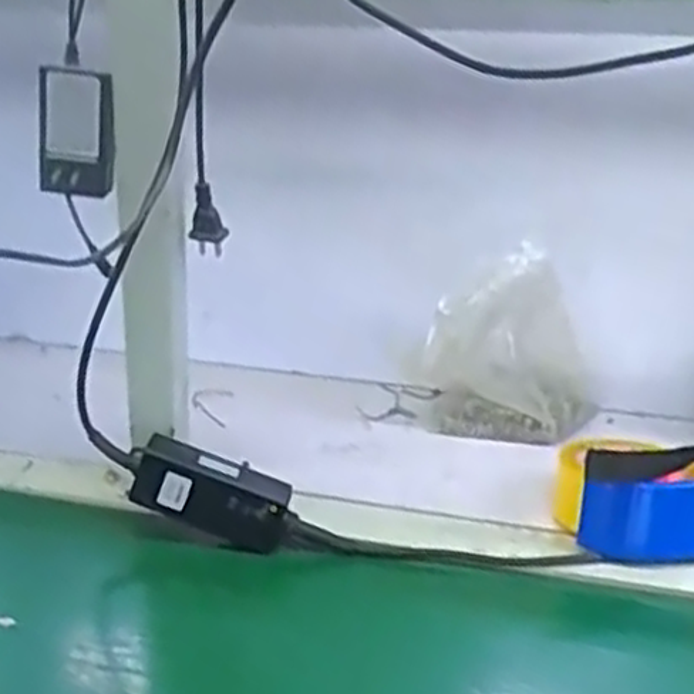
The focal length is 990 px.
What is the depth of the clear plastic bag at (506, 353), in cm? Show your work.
Edge pixels: (524, 241), (524, 443)
Actual size ≈ 18.1 cm
Apparent size = 443 - 241 = 202 px
Distance = focal length · actual size / apparent size = 990 · 18.1 / 202 = 88.7 cm
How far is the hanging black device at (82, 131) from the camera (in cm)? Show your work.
Edge pixels: (78, 67), (78, 196)
Actual size ≈ 9.0 cm
Apparent size = 196 - 67 = 129 px
Distance = focal length · actual size / apparent size = 990 · 9.0 / 129 = 69.1 cm
